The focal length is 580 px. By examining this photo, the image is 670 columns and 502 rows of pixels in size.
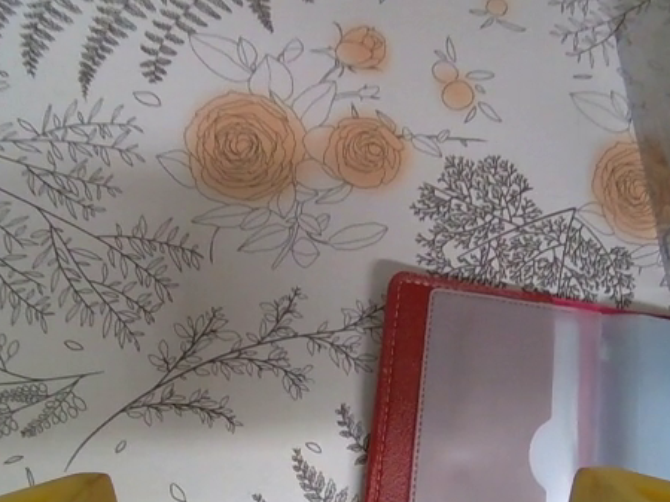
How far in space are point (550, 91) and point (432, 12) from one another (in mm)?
54

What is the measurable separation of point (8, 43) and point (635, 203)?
22.8 centimetres

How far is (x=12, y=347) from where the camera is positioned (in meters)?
0.172

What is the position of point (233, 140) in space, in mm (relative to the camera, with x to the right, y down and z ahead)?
(-34, -37, 199)

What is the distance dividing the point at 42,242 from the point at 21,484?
0.073 metres

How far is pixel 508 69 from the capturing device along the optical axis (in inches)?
8.75

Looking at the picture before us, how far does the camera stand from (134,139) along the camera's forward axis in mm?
193

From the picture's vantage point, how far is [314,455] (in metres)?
0.178

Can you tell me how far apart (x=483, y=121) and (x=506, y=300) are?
0.066 metres

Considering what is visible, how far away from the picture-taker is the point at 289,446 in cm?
17.8

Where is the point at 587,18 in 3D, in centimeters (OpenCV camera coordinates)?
(10.0, -9.2, 23.4)

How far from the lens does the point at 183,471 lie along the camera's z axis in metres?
0.171

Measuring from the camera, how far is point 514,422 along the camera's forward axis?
190 mm

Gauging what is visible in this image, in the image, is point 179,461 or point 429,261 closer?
point 179,461

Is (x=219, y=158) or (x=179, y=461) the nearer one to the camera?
(x=179, y=461)

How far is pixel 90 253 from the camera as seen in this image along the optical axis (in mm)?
182
